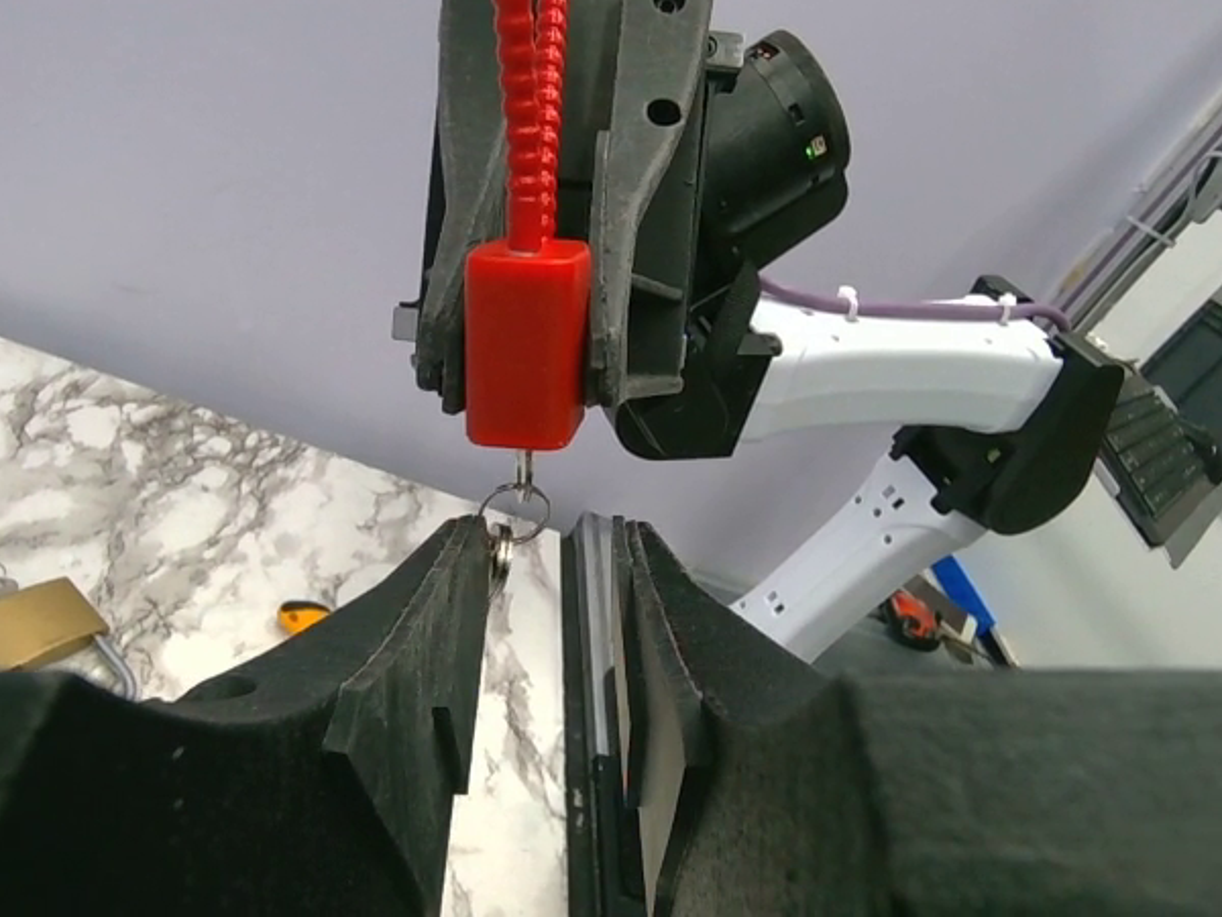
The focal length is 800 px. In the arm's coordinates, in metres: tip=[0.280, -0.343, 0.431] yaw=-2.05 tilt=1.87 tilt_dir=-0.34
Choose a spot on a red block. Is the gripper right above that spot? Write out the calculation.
Red block: pixel (526, 300)
Spot straight below the gripper: (549, 538)
Offset right in the image ≈ -0.022 m
Offset up in the image ≈ -0.003 m
Image right, in the arm's axes = (cos(yaw), sin(yaw)) = (cos(-2.05), sin(-2.05)) = (-0.461, -0.887)
Image up, in the arm's axes = (-sin(yaw), cos(yaw)) = (0.887, -0.461)
Move = offset right · image right + offset up · image up = -0.022 · (-0.461, -0.887) + (-0.003) · (0.887, -0.461) = (0.007, 0.021) m
Goal = tip + move = (0.280, -0.343) + (0.007, 0.021) = (0.287, -0.322) m
Length of the move = √(0.007² + 0.021²) = 0.022 m
Lined up (within 0.02 m)? 0.022 ≥ 0.02, so no
